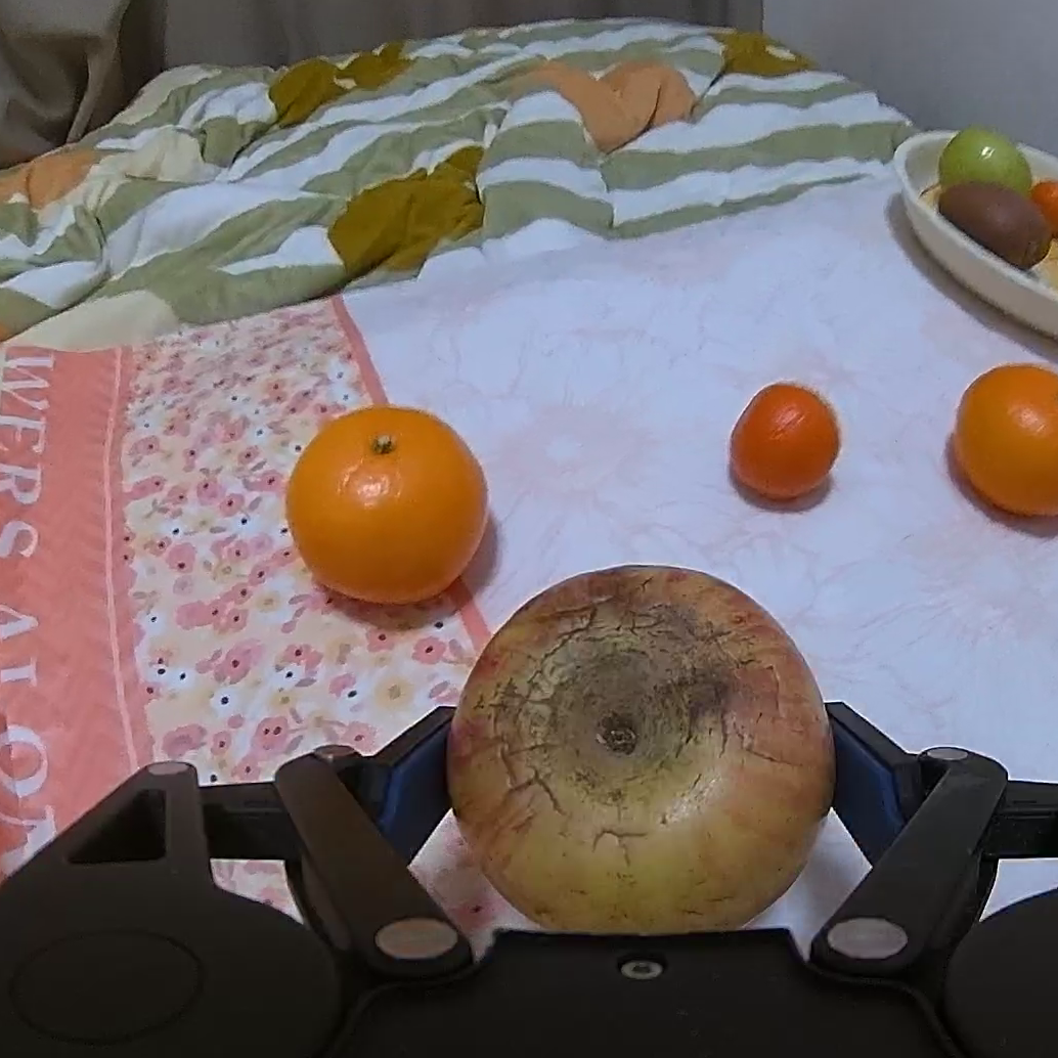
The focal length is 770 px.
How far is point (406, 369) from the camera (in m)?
0.283
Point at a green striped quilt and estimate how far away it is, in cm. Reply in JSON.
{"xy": [282, 172], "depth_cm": 72.7}
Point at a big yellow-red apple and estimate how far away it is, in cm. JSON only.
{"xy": [641, 745], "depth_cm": 11.6}
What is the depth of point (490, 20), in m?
1.150
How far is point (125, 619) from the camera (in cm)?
20.9
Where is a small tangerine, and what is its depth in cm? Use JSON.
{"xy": [784, 440], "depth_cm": 23.5}
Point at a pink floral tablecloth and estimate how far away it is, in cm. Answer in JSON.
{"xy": [641, 366], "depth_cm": 29.1}
